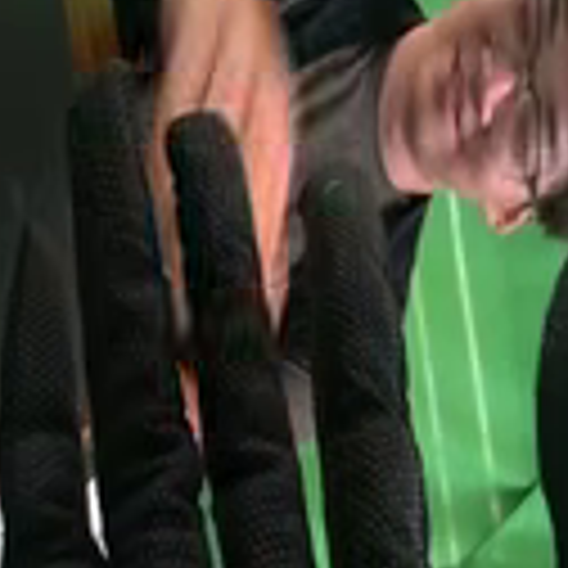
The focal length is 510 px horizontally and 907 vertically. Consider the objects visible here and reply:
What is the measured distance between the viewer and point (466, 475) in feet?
4.811

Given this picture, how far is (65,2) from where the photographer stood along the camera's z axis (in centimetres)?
41.6

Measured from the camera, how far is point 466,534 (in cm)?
147.6

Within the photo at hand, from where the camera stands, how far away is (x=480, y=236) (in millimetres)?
1414

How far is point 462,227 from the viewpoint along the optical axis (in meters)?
1.415

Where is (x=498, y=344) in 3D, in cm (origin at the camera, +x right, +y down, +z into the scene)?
(56.5, 9.6, 143.5)

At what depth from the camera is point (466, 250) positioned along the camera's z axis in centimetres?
141.9

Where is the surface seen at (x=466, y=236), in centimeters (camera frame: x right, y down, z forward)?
(47.2, -6.6, 141.7)

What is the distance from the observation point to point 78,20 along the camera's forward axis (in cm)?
44.0

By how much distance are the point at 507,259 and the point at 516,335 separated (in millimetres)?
120

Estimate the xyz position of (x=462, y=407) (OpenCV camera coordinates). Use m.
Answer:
(0.481, 0.195, 1.453)

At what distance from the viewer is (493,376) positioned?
4.734ft

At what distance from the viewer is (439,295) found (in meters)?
1.432
